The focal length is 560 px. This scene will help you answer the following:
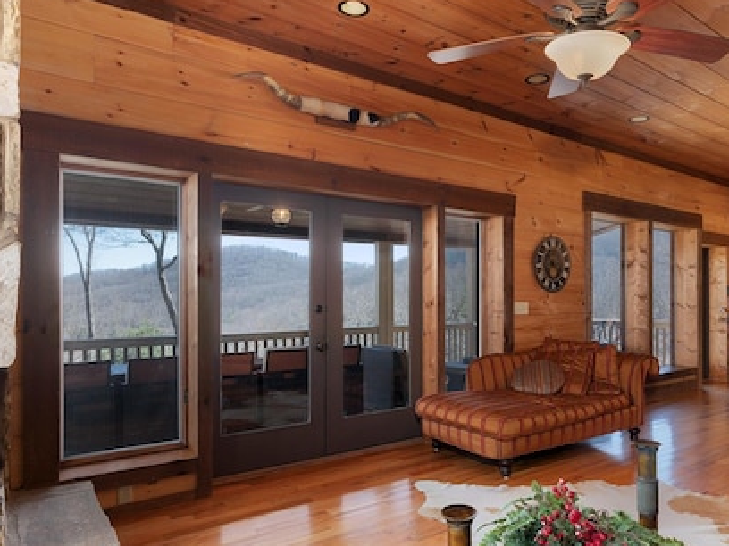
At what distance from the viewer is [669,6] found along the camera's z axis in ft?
11.0

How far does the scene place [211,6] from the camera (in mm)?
3882

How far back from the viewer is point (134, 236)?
400 centimetres

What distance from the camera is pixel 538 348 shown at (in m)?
5.33

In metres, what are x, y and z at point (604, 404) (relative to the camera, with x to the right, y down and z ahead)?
(2.06, 1.13, 4.58)

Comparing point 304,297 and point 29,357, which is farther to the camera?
point 304,297

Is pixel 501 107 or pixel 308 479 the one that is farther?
pixel 501 107

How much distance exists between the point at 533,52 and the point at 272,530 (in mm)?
3759

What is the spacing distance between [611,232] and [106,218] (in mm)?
7304

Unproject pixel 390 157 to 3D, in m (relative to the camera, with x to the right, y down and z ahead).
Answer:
(0.24, -0.97, 4.85)

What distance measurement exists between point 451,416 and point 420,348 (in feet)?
2.96

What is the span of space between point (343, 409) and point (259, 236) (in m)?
1.56

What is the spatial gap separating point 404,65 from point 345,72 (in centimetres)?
48

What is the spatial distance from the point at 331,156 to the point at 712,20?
2.80 meters

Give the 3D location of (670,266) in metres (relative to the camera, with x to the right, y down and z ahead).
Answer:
(4.43, -0.09, 7.69)

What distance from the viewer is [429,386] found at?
505 centimetres

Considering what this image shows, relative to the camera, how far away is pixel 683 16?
11.3 feet

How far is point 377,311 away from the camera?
16.2 feet

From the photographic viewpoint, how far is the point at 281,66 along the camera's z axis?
4363 millimetres

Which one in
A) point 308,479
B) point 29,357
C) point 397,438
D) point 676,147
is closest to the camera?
point 29,357

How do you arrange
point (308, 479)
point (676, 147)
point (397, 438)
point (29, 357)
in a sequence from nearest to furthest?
point (29, 357) < point (308, 479) < point (397, 438) < point (676, 147)

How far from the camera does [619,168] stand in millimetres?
6617
